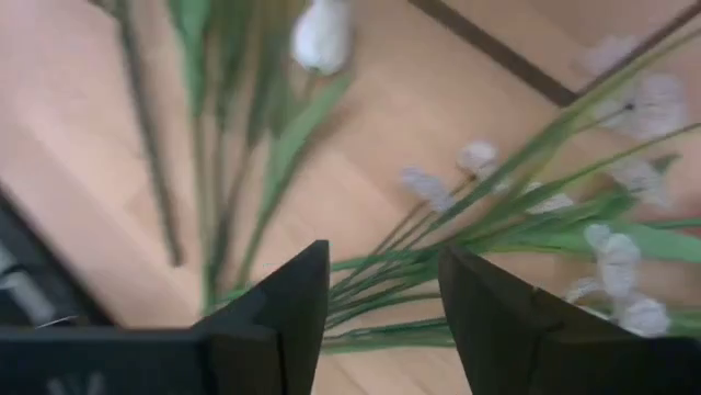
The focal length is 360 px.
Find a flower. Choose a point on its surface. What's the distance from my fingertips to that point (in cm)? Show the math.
Where the fingertips would meet: at (383, 255), depth ≈ 10.9 cm
Flower: at (322, 34), depth ≈ 19.8 cm
Ahead = object depth - fingertip depth = 19.8 - 10.9 = 8.9 cm
Right of the fingertips ≈ -2.5 cm
Down from the fingertips ≈ -10.8 cm
Distance = √(ahead² + right² + down²) = √(8.9² + (-2.5)² + (-10.8)²) = 14.2 cm
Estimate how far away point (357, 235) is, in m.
0.214
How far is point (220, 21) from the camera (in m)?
0.225
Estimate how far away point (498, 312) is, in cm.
7.0
